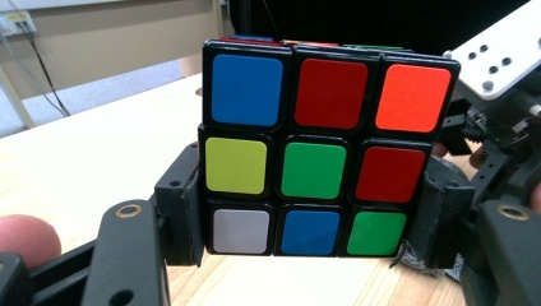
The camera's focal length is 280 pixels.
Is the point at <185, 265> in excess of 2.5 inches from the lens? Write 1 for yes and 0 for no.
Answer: 1
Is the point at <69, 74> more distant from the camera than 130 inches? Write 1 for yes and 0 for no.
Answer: 0
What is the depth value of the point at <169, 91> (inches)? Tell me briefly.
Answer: The point at <169, 91> sits 18.9 inches from the camera.
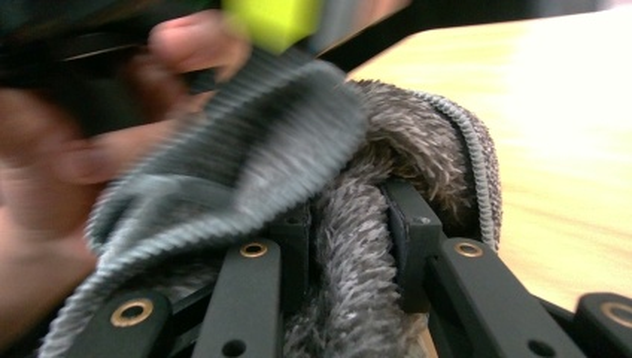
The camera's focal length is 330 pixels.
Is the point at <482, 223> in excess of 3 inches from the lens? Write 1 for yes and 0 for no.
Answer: 1
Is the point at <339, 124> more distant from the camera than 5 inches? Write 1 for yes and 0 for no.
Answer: 0
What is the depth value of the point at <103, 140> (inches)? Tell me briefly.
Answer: The point at <103, 140> sits 5.1 inches from the camera.
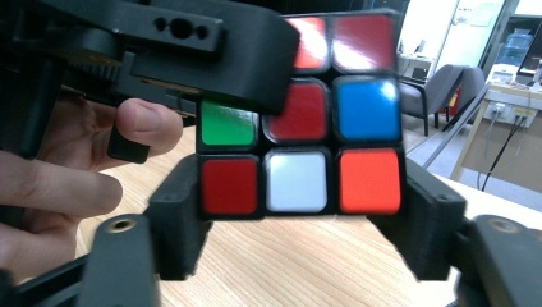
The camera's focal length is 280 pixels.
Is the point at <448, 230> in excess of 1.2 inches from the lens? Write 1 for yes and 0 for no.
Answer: 1
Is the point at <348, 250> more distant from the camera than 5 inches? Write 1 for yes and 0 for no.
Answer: 1
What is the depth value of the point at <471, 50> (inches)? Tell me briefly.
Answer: The point at <471, 50> sits 139.1 inches from the camera.
